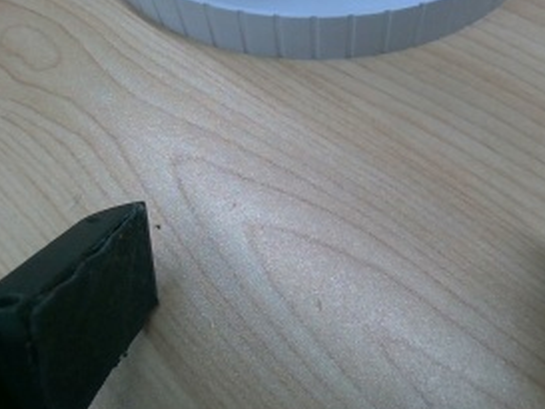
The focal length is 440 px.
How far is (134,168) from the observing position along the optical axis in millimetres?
116

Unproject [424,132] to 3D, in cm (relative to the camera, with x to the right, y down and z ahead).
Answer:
(4.1, -1.9, 11.2)

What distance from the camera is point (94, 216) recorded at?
80 mm

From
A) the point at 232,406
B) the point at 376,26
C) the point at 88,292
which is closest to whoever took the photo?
the point at 88,292

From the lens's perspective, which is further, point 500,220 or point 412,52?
point 412,52

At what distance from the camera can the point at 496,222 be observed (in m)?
0.099

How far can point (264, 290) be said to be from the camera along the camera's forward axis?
0.324 ft

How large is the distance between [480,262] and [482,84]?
0.053 m

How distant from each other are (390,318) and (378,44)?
0.077m

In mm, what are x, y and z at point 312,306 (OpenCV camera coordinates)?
(9, 22, 96)

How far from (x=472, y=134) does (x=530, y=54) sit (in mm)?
36

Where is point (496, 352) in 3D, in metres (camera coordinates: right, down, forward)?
(0.047, 0.031, 0.087)

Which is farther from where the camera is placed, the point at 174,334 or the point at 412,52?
the point at 412,52

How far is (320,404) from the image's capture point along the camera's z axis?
0.088 meters

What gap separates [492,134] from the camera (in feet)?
0.360

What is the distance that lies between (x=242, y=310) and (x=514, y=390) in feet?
0.193

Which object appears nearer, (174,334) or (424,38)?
(174,334)

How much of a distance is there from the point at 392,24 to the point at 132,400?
0.366 ft

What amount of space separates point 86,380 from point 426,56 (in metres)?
0.115

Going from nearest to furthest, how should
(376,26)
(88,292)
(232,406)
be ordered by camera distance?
(88,292), (232,406), (376,26)

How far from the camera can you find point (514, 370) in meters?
0.086

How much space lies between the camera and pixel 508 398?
8.4 centimetres

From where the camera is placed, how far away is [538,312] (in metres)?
0.090
